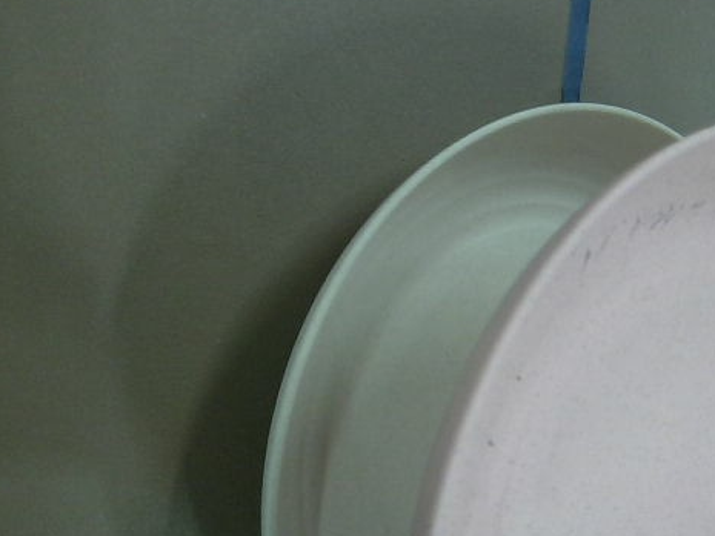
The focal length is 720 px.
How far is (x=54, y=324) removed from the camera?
0.572ft

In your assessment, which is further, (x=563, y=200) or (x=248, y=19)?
(x=563, y=200)

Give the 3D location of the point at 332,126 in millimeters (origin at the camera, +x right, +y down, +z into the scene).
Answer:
(-7, -41, 209)

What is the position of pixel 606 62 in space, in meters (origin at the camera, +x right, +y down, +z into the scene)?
(0.092, -0.077, 0.264)

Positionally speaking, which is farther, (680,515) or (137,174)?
(680,515)

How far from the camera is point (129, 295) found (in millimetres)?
183

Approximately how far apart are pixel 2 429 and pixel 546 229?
17.2 centimetres

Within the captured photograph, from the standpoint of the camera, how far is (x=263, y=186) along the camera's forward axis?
0.653 ft

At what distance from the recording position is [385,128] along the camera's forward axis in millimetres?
218

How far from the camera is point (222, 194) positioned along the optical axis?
0.193 m

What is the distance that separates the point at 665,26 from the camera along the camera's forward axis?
27.9 centimetres

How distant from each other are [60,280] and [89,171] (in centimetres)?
2.8

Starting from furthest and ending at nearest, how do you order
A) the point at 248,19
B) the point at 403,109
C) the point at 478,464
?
the point at 403,109 → the point at 248,19 → the point at 478,464

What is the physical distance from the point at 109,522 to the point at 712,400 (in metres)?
0.171

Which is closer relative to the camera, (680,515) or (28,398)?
(28,398)

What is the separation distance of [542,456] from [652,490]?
0.133ft

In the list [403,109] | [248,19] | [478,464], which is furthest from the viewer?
[403,109]

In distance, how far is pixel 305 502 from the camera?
0.676 feet

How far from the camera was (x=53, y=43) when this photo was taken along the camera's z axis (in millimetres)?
170

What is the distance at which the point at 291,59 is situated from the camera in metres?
0.201

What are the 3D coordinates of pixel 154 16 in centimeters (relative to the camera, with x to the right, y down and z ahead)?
(-5.2, -6.4, 18.1)

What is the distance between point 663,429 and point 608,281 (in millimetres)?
49

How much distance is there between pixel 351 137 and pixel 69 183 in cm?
8.0
